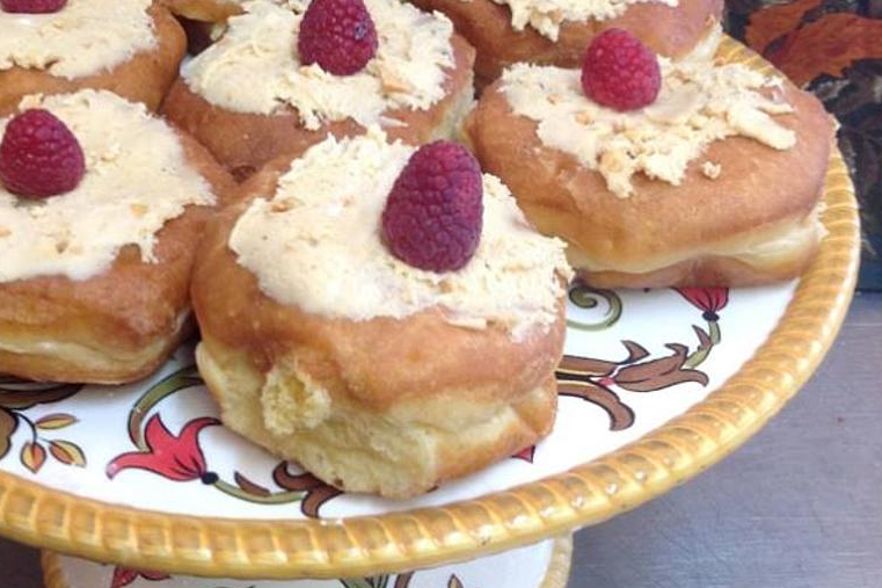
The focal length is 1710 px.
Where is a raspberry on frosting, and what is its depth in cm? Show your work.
Pixel: (436, 209)
Endpoints: (423, 269), (450, 142)
Size in pixels = sqrt((450 - 423)^2 + (269 - 142)^2) = 130 px
Real size ≈ 2.9 cm
Depth = focal length * real size / size in pixels = 1710 * 2.9 / 130 = 38.1 cm
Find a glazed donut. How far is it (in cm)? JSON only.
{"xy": [34, 251], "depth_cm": 39.5}
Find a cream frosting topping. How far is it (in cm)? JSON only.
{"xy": [48, 225], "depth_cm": 40.3}
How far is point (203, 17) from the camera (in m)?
0.513
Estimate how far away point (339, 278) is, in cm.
38.0
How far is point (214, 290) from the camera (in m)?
0.390
